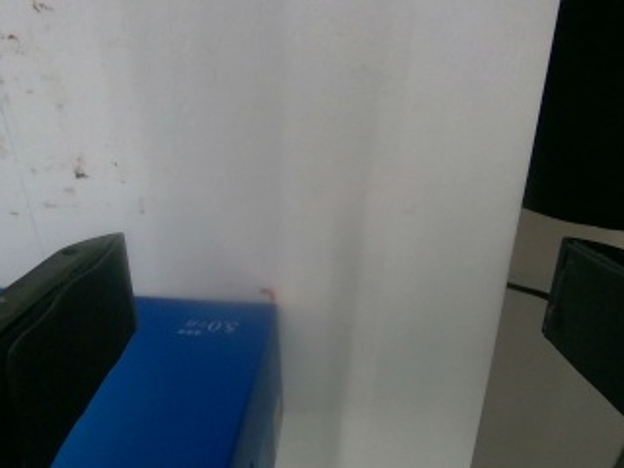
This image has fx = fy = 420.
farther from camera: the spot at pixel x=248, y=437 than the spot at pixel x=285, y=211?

no

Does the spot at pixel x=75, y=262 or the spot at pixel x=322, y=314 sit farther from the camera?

the spot at pixel x=322, y=314

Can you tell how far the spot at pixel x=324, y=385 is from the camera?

29.8cm

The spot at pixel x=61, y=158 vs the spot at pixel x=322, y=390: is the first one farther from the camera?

no

